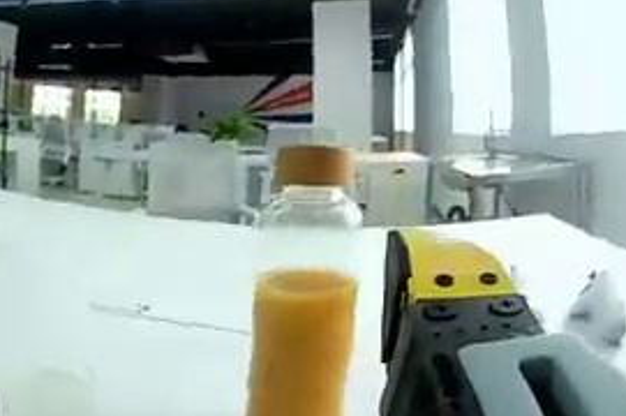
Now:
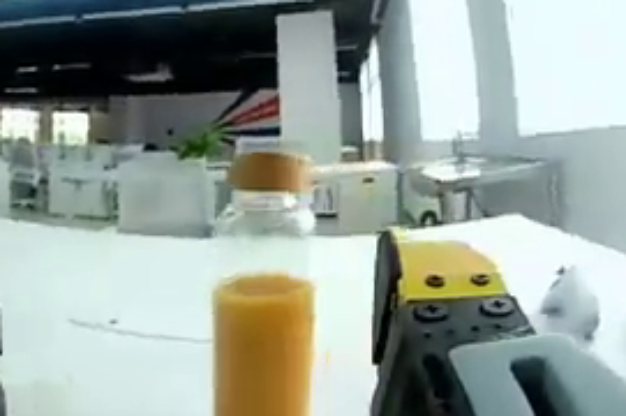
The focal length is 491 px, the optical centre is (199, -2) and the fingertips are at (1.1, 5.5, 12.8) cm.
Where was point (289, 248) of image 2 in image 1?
[332, 241]
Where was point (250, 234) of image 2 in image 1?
[296, 227]
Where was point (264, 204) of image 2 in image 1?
[312, 198]
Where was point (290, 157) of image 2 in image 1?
[337, 150]
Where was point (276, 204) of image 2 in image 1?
[323, 198]
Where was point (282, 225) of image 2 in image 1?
[329, 219]
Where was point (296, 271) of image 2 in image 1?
[338, 266]
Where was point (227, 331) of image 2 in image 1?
[267, 325]
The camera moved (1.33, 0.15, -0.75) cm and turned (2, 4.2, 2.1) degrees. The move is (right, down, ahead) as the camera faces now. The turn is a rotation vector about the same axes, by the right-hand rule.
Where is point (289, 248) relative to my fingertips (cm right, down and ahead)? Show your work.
Match in image 1: (332, 241)
Lens distortion: too large to triangulate
Estimated depth ~ 25.8 cm
Right of the camera ~ 5.3 cm
Down from the camera ~ 14.7 cm
Offset = (right, down, depth) - fingertips = (5.3, 14.7, 25.8) - (1.1, 5.5, 12.8) = (4.2, 9.2, 13.0) cm
Is that point where the fingertips would close? no
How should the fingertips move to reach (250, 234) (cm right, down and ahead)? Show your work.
Match in image 1: (296, 227)
Lens distortion: too large to triangulate
Estimated depth ~ 26.4 cm
Right of the camera ~ 3.0 cm
Down from the camera ~ 13.9 cm
Offset = (right, down, depth) - fingertips = (3.0, 13.9, 26.4) - (1.1, 5.5, 12.8) = (1.9, 8.4, 13.6) cm
Is that point where the fingertips would close? no
